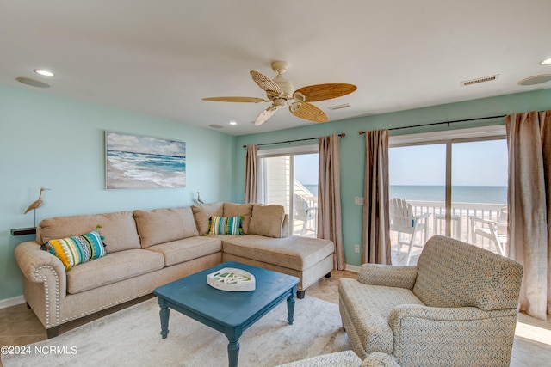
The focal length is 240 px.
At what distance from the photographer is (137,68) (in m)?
2.22

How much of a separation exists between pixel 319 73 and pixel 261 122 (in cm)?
73

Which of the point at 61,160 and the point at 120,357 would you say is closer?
the point at 120,357

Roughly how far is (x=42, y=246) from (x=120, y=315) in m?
1.06

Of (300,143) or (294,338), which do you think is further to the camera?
(300,143)

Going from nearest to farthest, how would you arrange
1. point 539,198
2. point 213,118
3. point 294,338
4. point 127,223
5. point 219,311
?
1. point 219,311
2. point 294,338
3. point 539,198
4. point 127,223
5. point 213,118

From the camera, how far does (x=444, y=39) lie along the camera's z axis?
1.75 meters

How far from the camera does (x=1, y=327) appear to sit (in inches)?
87.9

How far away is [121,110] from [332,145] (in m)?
3.23

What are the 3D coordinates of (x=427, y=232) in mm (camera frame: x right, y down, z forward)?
(2156, 696, 3443)

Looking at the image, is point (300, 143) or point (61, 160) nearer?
point (61, 160)

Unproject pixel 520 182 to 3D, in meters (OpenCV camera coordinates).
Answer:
(2.66, -0.01, 2.63)

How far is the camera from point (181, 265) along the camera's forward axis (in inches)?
124

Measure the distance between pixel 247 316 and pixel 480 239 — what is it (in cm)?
316

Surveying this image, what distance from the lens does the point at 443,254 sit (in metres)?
1.88

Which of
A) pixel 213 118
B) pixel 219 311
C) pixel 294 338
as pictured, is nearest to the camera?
pixel 219 311

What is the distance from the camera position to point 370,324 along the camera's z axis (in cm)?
152

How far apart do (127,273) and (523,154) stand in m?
4.43

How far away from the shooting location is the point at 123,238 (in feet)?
10.0

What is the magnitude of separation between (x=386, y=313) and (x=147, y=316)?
2258 millimetres

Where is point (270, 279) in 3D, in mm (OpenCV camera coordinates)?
(-45, 923, 2322)

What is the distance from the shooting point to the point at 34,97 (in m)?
2.79

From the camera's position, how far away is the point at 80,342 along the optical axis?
2.04 metres
